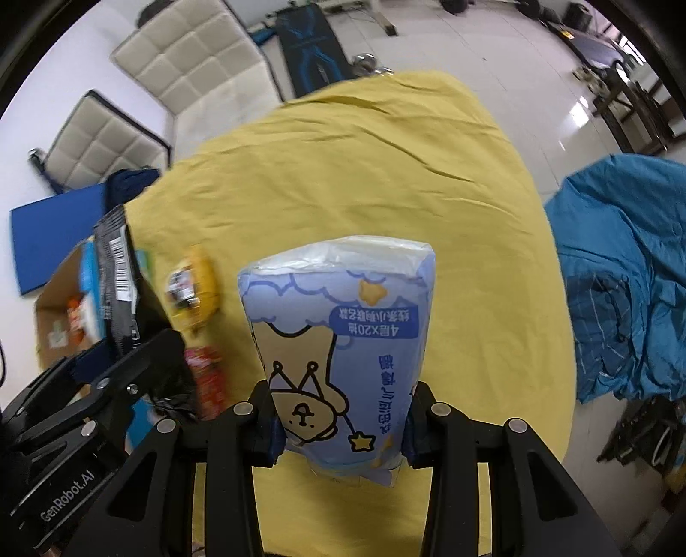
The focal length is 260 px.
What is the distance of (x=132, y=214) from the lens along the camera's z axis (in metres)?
0.283

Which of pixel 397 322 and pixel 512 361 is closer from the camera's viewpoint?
pixel 397 322

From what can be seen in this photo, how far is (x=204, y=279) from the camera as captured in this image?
234 millimetres

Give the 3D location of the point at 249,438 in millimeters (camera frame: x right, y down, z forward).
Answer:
(-29, 47, 71)

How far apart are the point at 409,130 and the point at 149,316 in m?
0.257

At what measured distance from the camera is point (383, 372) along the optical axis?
68 mm

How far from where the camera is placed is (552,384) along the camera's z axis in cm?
18.5

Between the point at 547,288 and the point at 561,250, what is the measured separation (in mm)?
355

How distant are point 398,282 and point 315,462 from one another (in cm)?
7.7

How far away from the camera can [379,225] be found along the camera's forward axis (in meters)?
0.222

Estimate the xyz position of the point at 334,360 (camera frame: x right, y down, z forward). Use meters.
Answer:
(-0.001, 0.019, 0.069)

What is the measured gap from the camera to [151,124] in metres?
0.606

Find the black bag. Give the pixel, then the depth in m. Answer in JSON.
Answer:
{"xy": [118, 279], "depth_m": 0.086}

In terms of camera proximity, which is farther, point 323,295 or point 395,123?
point 395,123

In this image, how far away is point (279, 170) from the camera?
0.245 meters

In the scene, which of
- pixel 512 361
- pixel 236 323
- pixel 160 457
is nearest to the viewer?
pixel 160 457

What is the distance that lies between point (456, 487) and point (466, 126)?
28.3cm

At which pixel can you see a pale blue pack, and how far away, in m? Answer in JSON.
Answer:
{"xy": [339, 326], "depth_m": 0.066}

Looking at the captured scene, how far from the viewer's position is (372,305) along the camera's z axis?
63mm
